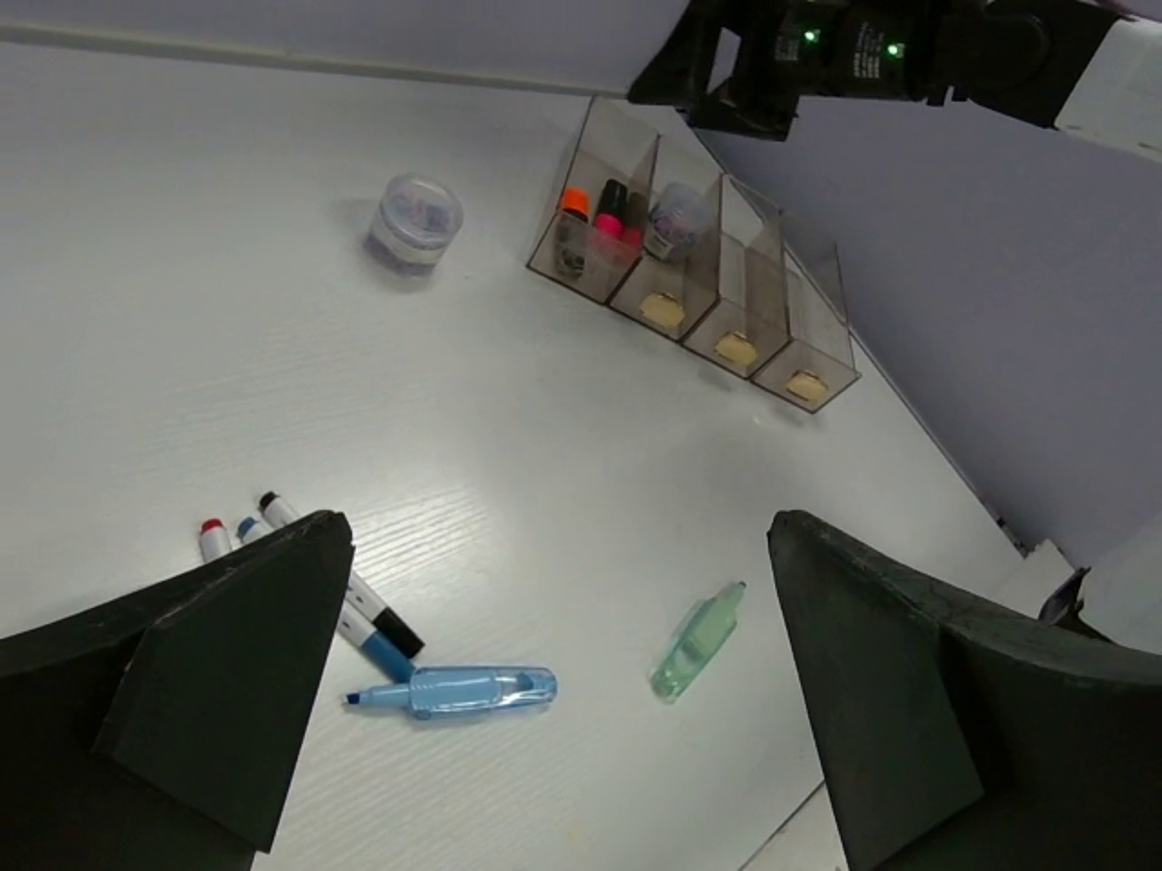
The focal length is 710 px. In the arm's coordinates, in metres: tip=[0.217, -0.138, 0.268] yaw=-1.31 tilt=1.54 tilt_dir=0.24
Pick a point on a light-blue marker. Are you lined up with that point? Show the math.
Light-blue marker: at (458, 690)
Going straight down, the gripper lands at: (323, 777)
Gap right in the picture ≈ 0.060 m
Gap up in the picture ≈ 0.047 m
Picture right, in the arm's axes = (cos(yaw), sin(yaw)) = (cos(-1.31), sin(-1.31)) = (0.258, -0.966)
Picture up, in the arm's axes = (-sin(yaw), cos(yaw)) = (0.966, 0.258)
Move = gap right × picture right + gap up × picture up = 0.060 × (0.258, -0.966) + 0.047 × (0.966, 0.258) = (0.061, -0.046) m
New position = tip + move = (0.217, -0.138) + (0.061, -0.046) = (0.278, -0.184) m
Length of the move = √(0.061² + (-0.046)²) = 0.076 m
Lined up (within 0.02 m)? 0.076 ≥ 0.02, so no
